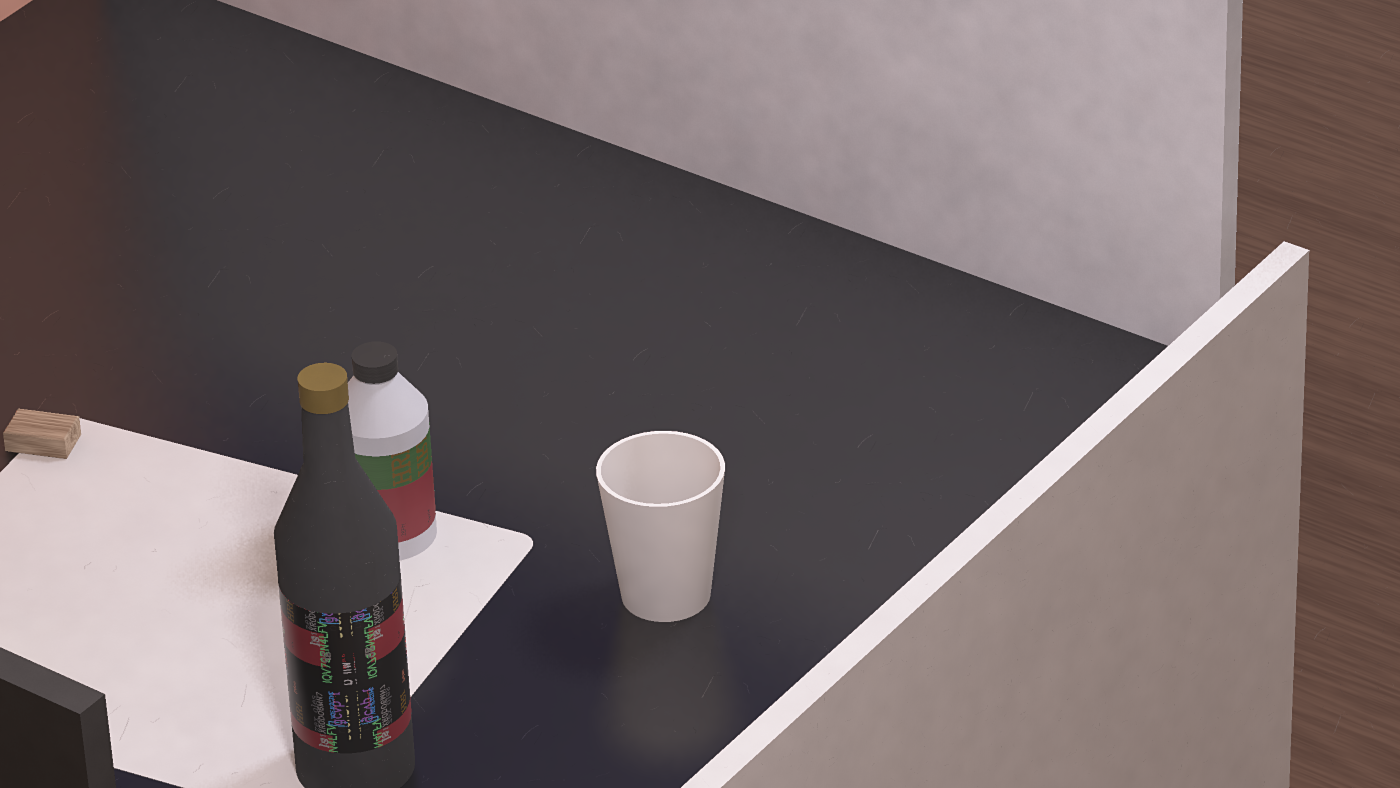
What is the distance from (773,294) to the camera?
3.991m

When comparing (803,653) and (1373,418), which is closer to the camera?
(803,653)

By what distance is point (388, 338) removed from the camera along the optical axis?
396.1cm

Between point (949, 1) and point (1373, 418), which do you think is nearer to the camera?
point (949, 1)

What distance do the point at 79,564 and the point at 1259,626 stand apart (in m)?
0.837

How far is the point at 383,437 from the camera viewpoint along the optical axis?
368.7 cm

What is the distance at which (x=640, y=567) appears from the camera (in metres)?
3.654

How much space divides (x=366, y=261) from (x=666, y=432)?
0.439 m

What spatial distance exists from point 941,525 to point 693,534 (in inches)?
8.10

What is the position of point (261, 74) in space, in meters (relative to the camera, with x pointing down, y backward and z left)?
(-0.242, -4.255, 0.332)

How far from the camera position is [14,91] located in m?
4.246

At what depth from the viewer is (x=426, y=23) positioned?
4.216 meters

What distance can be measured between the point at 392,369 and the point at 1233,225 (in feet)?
1.970

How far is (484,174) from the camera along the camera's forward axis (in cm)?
413.1

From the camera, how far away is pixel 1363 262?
562.1 cm

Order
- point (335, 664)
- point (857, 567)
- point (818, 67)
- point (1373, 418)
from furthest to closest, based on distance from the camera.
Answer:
point (1373, 418) > point (818, 67) > point (857, 567) > point (335, 664)

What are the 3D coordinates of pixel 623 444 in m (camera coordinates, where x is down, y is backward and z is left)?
(0.033, -3.673, 0.050)
